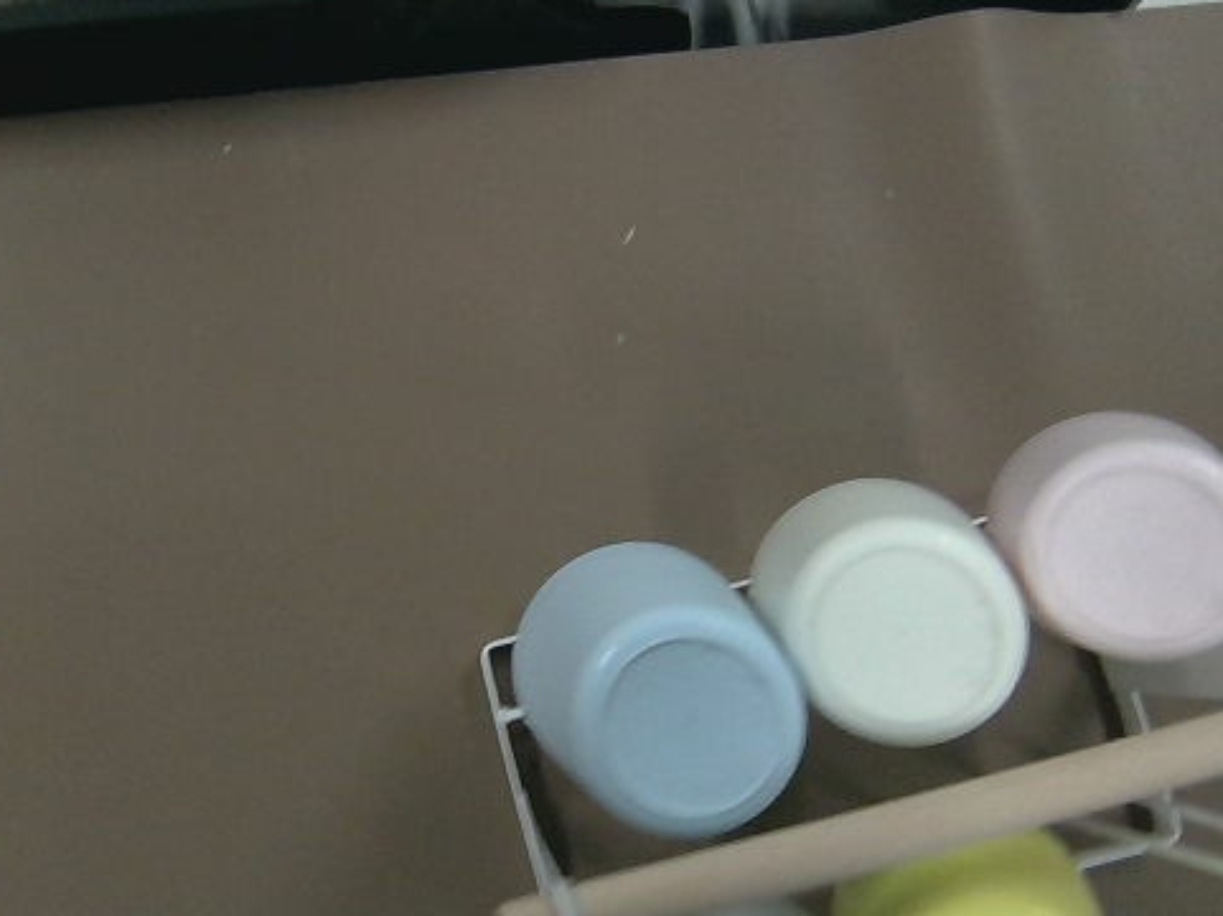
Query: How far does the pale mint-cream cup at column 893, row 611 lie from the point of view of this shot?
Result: About 0.290 m.
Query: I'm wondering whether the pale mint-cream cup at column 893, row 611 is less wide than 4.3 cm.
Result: No
